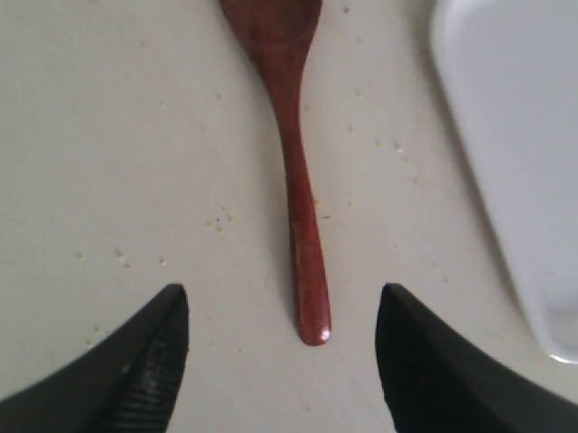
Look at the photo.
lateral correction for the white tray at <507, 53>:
right
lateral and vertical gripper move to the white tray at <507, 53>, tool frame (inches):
3.9 right; 2.4 up
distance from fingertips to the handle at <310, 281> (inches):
2.7
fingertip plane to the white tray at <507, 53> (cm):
10.6
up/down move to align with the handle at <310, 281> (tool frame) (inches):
1.1 down
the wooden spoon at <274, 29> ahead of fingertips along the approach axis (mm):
79
